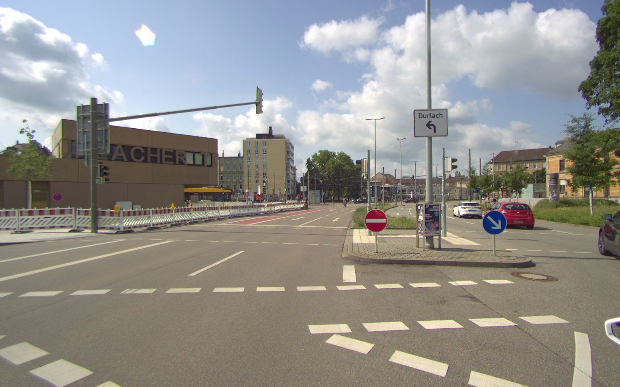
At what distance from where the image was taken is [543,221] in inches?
829

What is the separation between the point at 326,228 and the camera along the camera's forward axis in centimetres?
1530

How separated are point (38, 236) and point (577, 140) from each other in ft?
97.3

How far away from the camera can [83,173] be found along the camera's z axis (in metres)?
25.4

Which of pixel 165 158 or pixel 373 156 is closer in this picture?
pixel 165 158

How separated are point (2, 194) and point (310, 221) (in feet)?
72.1

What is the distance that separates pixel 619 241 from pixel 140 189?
30.7m

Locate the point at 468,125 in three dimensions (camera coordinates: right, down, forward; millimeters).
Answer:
(4230, -1835, 8629)

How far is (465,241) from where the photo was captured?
10877 millimetres

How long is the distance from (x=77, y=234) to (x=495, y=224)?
1564cm

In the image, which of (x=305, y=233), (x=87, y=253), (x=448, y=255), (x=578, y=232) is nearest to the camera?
(x=448, y=255)

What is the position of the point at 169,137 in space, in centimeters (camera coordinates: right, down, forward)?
(-1351, -531, 2997)

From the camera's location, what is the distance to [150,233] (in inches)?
490

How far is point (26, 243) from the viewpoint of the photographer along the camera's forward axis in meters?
10.4

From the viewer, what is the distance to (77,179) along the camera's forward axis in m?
25.2

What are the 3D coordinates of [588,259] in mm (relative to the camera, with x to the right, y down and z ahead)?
(6884, 1536, 7919)

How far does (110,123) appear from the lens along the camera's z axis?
26778 millimetres

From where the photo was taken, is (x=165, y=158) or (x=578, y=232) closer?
(x=578, y=232)

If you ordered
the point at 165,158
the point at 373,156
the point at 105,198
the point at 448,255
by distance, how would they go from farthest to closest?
the point at 373,156 > the point at 165,158 > the point at 105,198 > the point at 448,255

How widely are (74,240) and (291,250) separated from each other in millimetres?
7995

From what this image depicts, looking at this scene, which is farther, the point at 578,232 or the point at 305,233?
the point at 578,232

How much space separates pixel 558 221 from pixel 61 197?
36047mm

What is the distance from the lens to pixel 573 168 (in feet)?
66.6
